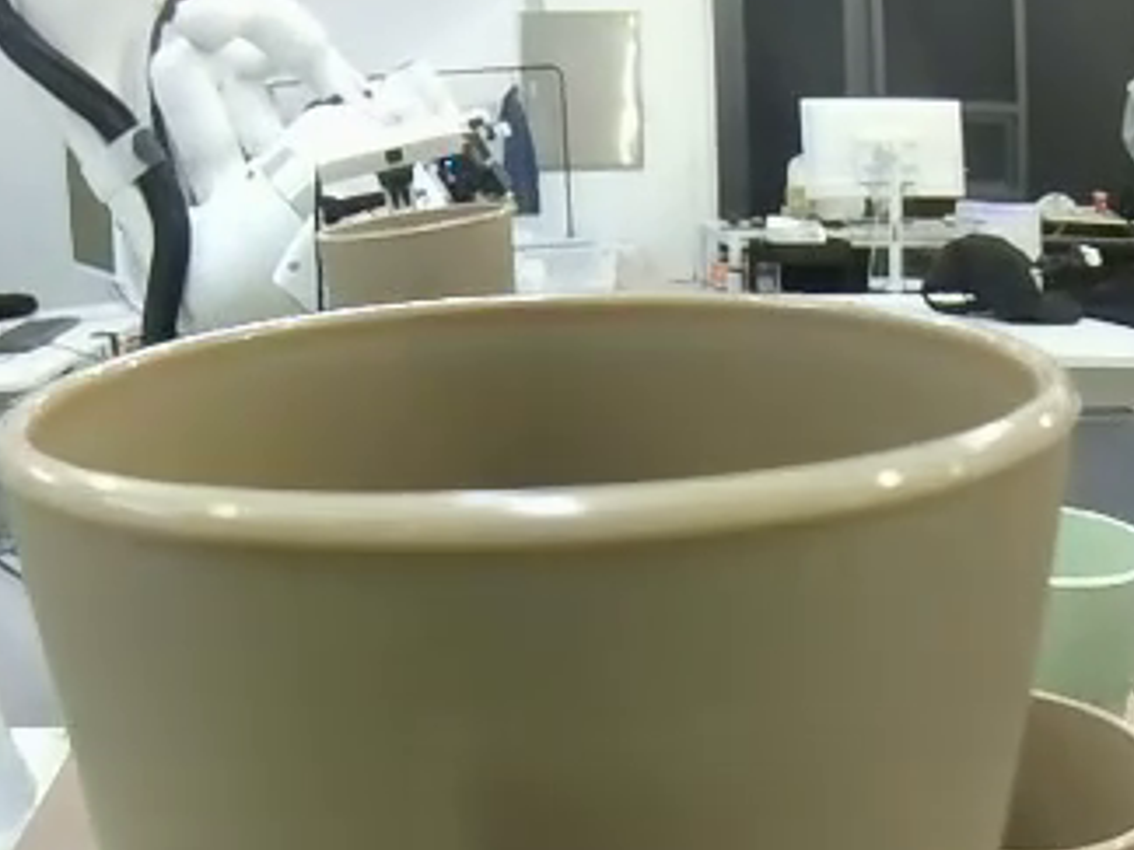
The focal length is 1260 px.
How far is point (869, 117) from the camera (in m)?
5.23
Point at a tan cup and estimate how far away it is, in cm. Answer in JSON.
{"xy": [544, 774], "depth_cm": 6.5}
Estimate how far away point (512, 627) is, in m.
0.06
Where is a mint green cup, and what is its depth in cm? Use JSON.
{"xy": [1104, 592], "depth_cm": 38.9}
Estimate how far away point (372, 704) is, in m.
0.06
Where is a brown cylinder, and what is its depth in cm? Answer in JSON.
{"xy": [449, 250], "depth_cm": 51.3}
